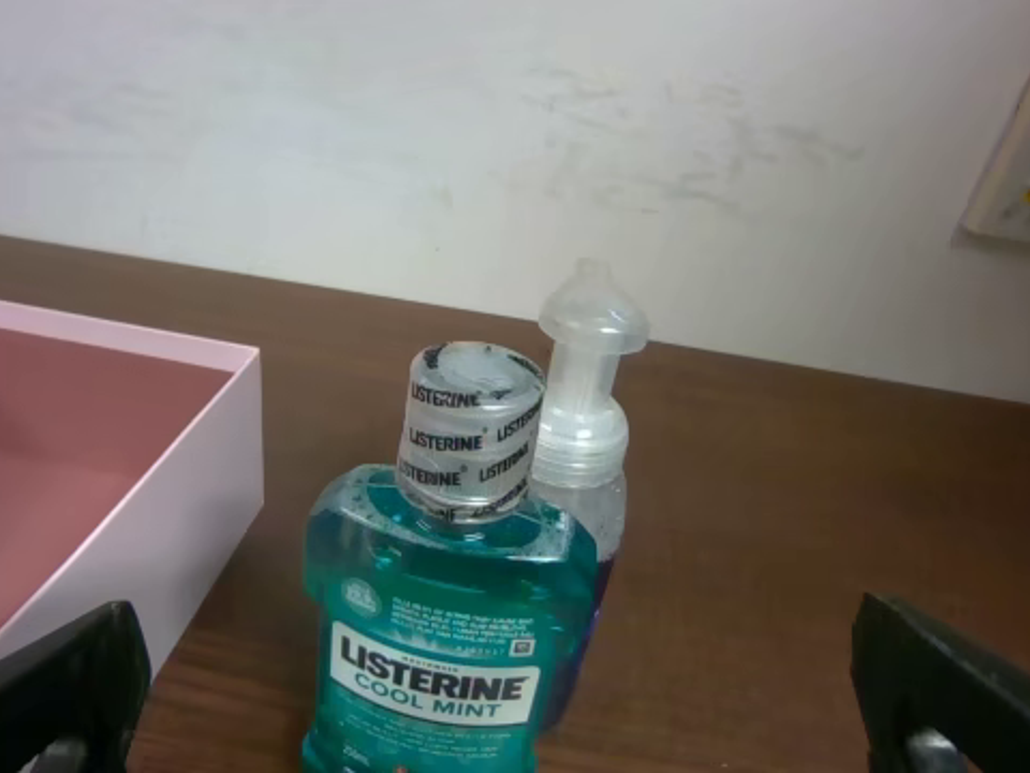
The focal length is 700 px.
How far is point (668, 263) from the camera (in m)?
0.594
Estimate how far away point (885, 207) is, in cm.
55.2
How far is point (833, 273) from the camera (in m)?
0.583
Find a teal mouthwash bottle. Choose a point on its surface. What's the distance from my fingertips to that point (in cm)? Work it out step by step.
Where the fingertips would meet: pixel (479, 640), depth ≈ 9.5 cm
Teal mouthwash bottle: pixel (451, 565), depth ≈ 16.1 cm
Forward = object depth - fingertip depth = 16.1 - 9.5 = 6.6 cm
Right of the fingertips ≈ -0.7 cm
Down from the fingertips ≈ 0.7 cm
Distance = sqrt(forward^2 + right^2 + down^2) = sqrt(6.6^2 + (-0.7)^2 + 0.7^2) = 6.7 cm
